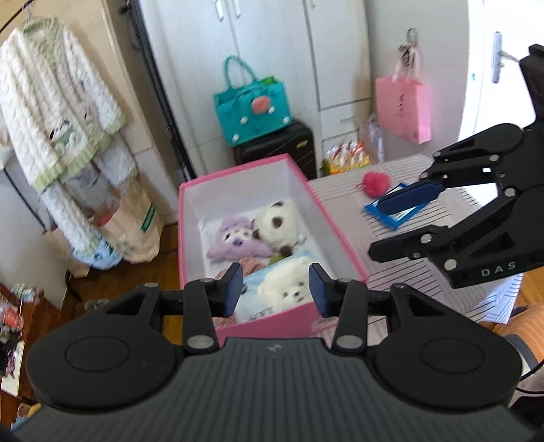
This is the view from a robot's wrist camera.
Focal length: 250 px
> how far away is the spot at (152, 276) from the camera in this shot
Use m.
Roughly 1.261 m.
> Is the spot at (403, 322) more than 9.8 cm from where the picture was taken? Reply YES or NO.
NO
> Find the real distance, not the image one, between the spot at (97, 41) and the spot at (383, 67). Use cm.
Around 142.4 cm, point to point.
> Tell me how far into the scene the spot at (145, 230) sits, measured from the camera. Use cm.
Roughly 110.7 cm.
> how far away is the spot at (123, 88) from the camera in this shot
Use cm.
It's about 95.2 cm away.
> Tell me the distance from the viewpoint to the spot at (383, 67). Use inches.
It's about 43.0 in away.
